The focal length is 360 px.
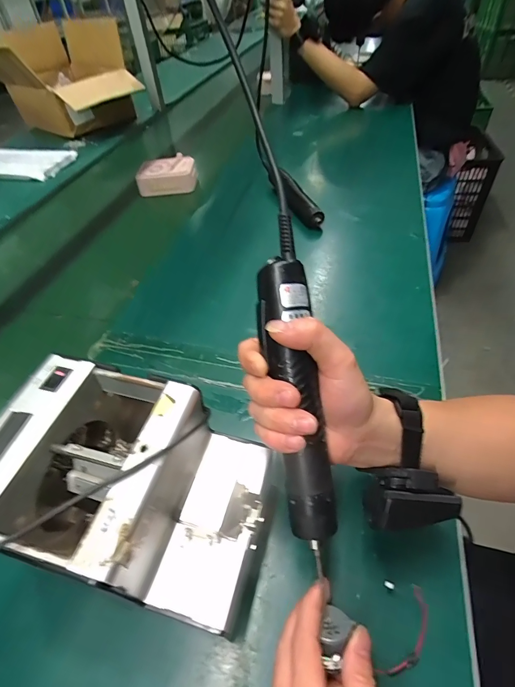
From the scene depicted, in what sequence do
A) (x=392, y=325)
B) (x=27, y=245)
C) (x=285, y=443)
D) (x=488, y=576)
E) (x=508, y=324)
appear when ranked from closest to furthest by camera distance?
(x=285, y=443), (x=488, y=576), (x=392, y=325), (x=27, y=245), (x=508, y=324)

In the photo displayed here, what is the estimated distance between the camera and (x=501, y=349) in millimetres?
1357

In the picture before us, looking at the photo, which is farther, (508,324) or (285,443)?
(508,324)

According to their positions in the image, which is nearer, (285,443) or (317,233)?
(285,443)

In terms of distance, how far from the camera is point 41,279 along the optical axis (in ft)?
3.56

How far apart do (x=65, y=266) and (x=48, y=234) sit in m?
0.11

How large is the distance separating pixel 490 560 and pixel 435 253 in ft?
3.84

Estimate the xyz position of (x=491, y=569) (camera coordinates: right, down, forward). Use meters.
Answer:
(0.254, 0.246, 0.390)

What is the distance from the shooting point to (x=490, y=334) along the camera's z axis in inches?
54.19

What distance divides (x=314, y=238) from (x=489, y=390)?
1089 mm

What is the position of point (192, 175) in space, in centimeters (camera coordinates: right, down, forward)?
(-14.5, -37.4, 79.9)

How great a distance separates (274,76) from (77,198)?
2.427 feet

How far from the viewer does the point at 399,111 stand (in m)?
1.11

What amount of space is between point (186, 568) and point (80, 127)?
1.26m

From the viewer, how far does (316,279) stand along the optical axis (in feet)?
1.83

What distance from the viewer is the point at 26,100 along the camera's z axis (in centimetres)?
111.8

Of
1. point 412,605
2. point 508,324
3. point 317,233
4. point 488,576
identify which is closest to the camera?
point 412,605

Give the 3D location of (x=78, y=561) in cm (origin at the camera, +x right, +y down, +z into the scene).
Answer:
(-9.1, 11.1, 18.2)

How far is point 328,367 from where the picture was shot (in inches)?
9.86

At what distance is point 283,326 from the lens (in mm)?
237

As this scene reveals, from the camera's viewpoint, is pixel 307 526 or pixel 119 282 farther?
pixel 119 282

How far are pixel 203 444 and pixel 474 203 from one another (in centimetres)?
190.1

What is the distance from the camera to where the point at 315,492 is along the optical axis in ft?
0.81
